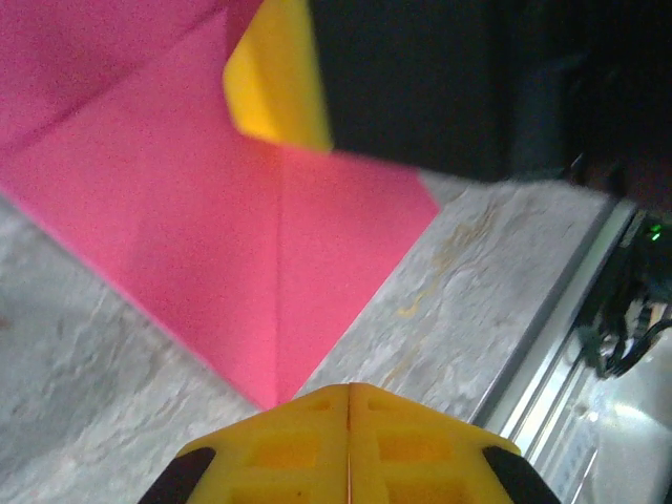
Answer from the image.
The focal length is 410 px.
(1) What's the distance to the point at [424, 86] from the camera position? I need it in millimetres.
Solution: I'd say 75 millimeters.
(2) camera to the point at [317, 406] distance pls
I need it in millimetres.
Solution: I'd say 80 millimeters.
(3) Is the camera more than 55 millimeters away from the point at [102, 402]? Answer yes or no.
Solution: yes
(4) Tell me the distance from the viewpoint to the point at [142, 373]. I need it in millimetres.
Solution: 103 millimeters or so.
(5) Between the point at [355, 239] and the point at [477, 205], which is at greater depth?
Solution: the point at [477, 205]
